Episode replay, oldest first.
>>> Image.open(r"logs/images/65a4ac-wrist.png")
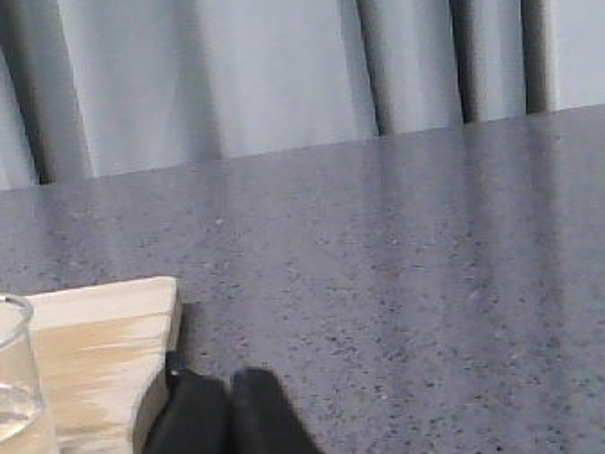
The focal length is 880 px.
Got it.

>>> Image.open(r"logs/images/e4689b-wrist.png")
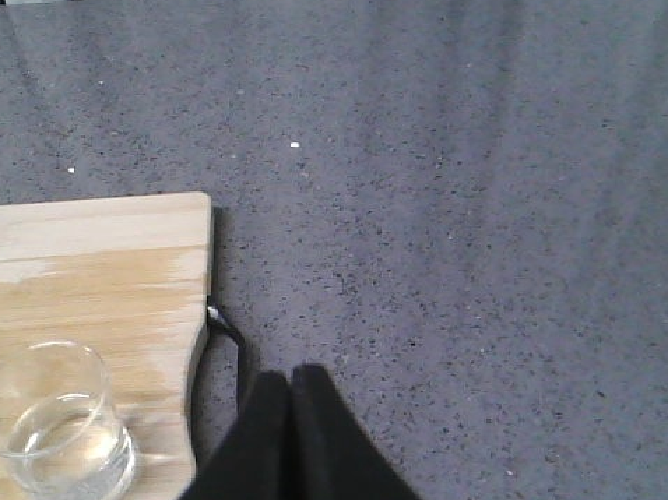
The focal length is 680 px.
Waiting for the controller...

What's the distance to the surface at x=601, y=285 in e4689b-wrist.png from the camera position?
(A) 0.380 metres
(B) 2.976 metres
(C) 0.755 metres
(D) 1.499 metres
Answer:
(A) 0.380 metres
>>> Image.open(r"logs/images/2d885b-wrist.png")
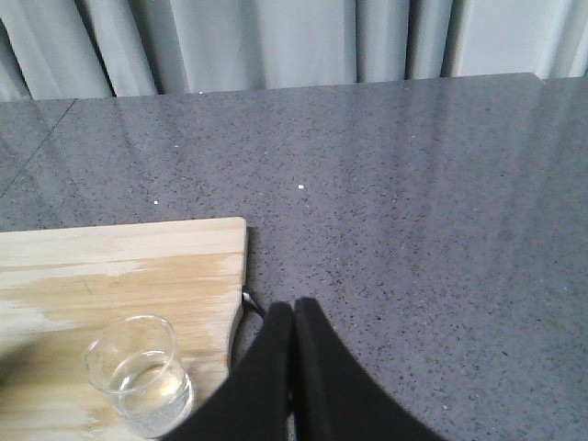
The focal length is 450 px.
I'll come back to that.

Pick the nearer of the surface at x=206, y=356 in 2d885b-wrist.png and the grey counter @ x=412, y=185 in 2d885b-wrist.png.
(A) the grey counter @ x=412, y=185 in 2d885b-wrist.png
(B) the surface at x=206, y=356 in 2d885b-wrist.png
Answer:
(B) the surface at x=206, y=356 in 2d885b-wrist.png
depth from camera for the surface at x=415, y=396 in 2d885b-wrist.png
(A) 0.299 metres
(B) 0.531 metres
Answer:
(A) 0.299 metres
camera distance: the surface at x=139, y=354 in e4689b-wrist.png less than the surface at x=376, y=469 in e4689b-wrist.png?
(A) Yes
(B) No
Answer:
(B) No
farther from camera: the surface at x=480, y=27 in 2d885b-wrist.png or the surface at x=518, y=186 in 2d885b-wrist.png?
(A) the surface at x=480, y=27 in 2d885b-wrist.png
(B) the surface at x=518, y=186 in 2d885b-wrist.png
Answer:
(A) the surface at x=480, y=27 in 2d885b-wrist.png
